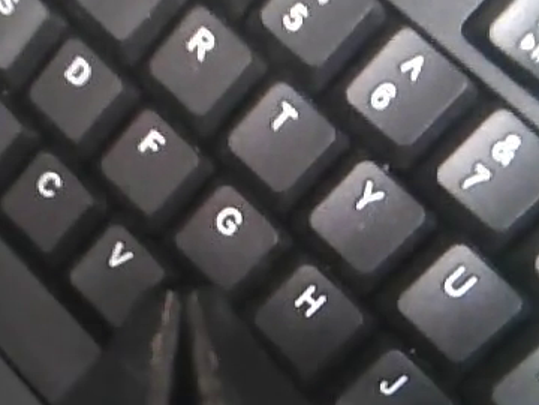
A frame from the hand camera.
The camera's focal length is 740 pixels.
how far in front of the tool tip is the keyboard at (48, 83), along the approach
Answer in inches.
1.3 in
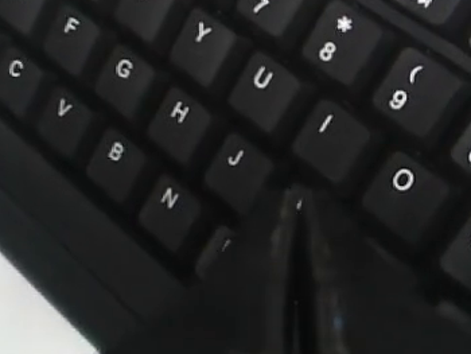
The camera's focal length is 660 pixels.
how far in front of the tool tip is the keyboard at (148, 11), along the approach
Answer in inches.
2.3 in
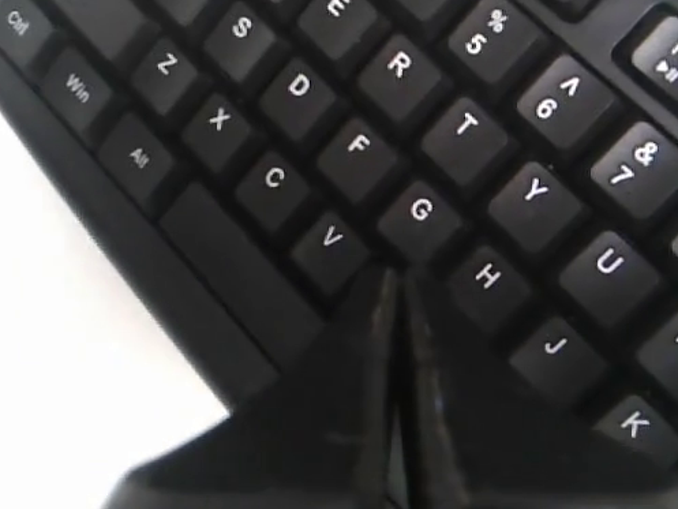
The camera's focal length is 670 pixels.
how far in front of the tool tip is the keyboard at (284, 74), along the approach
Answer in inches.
1.9 in
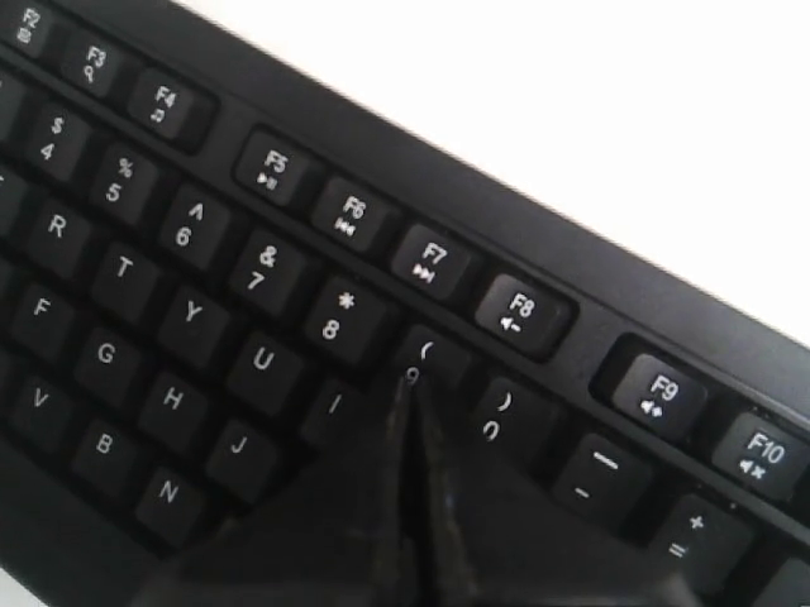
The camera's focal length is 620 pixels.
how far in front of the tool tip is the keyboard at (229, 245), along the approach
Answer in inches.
1.1 in
